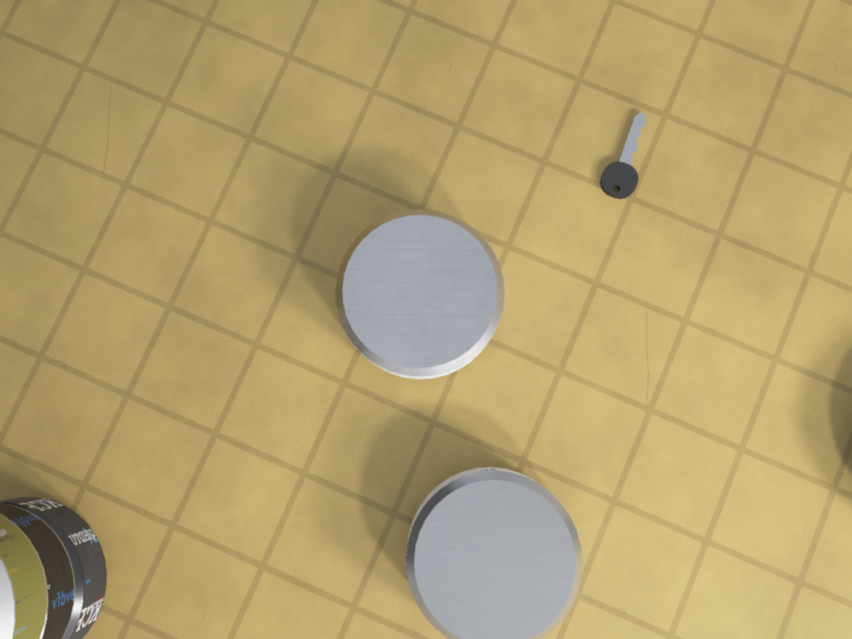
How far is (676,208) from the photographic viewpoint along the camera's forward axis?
42.8 cm

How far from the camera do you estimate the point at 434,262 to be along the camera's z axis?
15.33 inches

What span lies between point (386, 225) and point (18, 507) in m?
0.23

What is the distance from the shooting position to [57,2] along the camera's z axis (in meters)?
0.44

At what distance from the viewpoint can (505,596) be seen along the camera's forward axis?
1.213 feet

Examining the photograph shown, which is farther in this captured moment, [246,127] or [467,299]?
[246,127]

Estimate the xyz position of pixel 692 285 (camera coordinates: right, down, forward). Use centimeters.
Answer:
(14.4, -1.8, 42.3)

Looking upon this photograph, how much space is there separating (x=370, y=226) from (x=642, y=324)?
0.15m

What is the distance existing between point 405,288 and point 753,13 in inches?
10.11

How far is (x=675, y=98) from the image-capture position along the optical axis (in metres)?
0.44

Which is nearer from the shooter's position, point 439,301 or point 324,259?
point 439,301

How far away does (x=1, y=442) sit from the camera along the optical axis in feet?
1.36

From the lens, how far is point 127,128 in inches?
17.11

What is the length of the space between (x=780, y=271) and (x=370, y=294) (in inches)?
8.80

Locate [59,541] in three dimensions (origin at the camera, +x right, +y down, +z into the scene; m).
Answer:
(-0.173, 0.104, 0.368)

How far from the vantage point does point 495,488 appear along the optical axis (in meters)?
0.38
